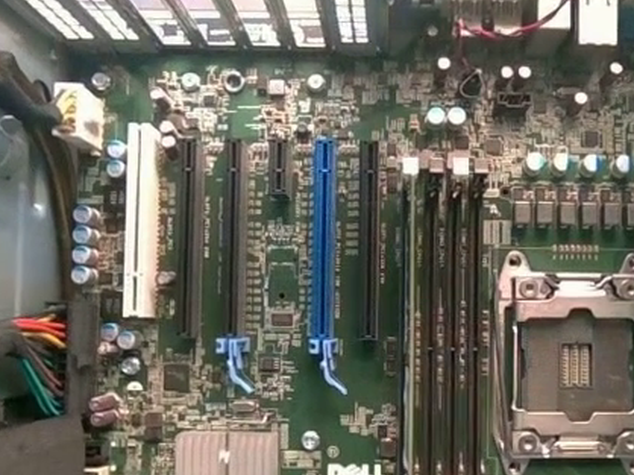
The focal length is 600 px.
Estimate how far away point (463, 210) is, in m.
0.277
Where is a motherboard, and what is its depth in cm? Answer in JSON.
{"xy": [451, 283], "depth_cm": 27.6}
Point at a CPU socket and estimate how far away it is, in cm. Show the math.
Pixel: (572, 352)
Endpoints: (576, 273), (576, 459)
Apparent size = 459 - 273 = 186 px
Physical size ≈ 8.4 cm
Distance = focal length × physical size / apparent size = 600 × 8.4 / 186 = 27.1 cm
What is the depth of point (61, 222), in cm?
27.0
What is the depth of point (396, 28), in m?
0.278
